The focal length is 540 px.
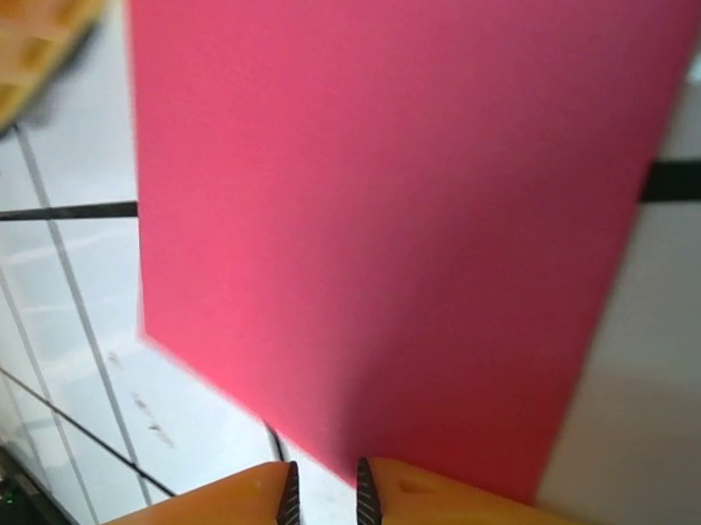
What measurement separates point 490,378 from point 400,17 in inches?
1.85

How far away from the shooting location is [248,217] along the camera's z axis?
9.7 centimetres

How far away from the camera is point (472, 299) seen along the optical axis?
0.071 m

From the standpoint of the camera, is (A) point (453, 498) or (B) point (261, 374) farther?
(B) point (261, 374)

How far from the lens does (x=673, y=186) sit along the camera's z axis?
0.052 meters

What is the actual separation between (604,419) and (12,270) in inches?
9.49

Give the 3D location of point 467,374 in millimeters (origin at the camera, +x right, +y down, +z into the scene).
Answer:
(16, 16, 75)

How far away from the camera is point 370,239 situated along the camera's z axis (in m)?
0.080

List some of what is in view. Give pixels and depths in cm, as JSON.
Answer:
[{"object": "sheet", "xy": [413, 187], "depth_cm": 7.2}]

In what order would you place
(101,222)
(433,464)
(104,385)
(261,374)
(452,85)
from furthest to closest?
(104,385) > (101,222) > (261,374) > (433,464) > (452,85)

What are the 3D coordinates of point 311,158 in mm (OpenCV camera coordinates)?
(-6, -16, 82)

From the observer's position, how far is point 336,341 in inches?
3.63

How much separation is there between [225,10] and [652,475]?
86mm

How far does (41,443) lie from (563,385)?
1.157ft

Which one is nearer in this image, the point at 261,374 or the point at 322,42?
the point at 322,42

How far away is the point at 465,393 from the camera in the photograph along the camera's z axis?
77mm

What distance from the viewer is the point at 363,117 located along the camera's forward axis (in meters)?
0.074

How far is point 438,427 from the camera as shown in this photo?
0.082 metres
